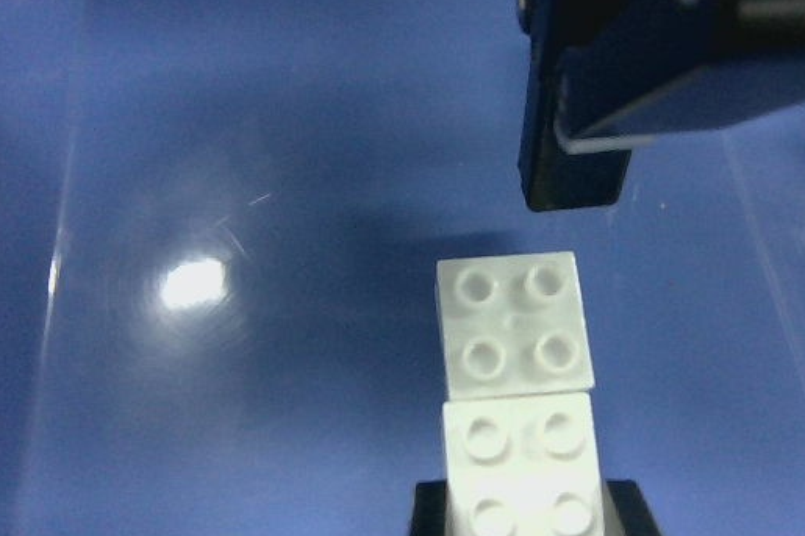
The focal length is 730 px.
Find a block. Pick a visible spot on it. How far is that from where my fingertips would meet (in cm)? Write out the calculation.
Where the fingertips would meet: pixel (525, 527), depth ≈ 16.0 cm
Block: pixel (508, 308), depth ≈ 16.1 cm
Ahead = object depth - fingertip depth = 16.1 - 16.0 = 0.1 cm
Right of the fingertips ≈ -0.4 cm
Down from the fingertips ≈ -4.8 cm
Distance = √(ahead² + right² + down²) = √(0.1² + (-0.4)² + (-4.8)²) = 4.8 cm
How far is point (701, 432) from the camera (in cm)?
17.4
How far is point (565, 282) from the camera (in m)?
0.163
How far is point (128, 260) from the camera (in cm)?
18.1
